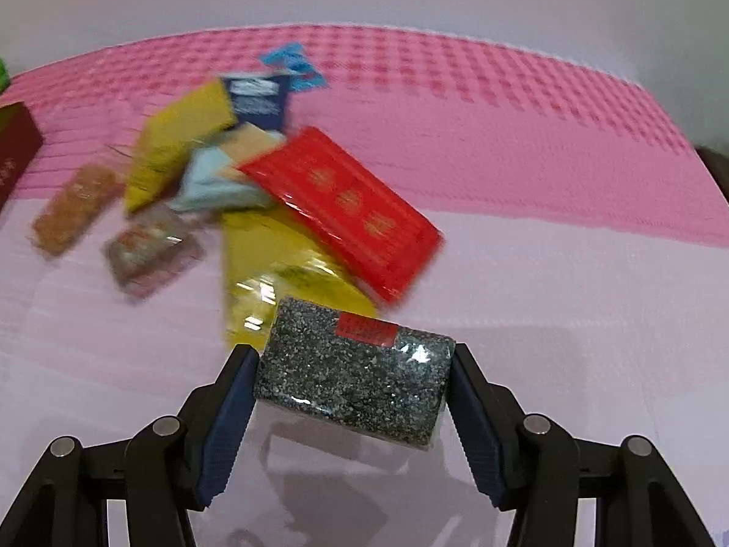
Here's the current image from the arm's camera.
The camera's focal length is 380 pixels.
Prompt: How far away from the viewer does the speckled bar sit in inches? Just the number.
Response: 4.1

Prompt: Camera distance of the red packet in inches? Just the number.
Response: 7.5

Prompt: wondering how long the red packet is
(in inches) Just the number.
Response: 4.0

